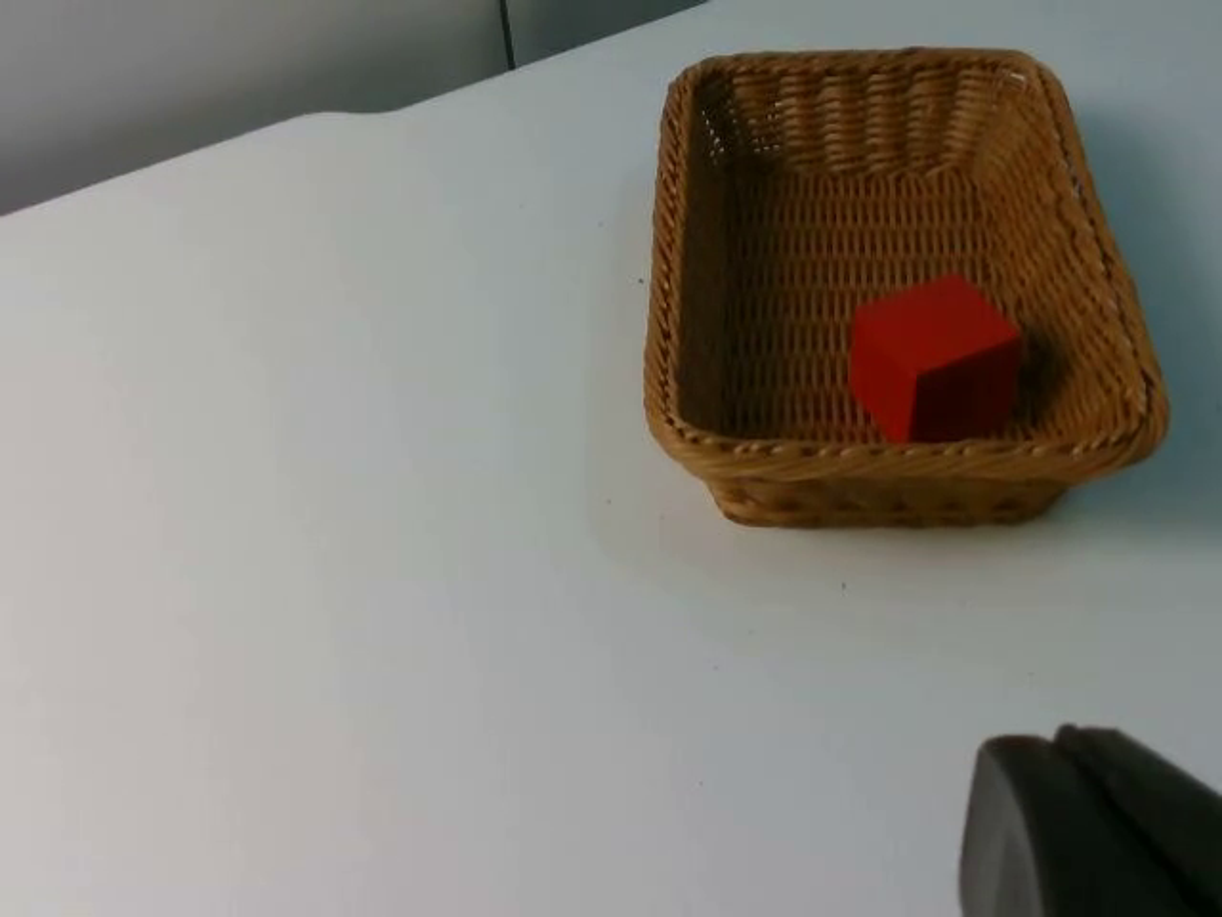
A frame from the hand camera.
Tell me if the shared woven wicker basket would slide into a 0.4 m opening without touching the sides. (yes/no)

Yes.

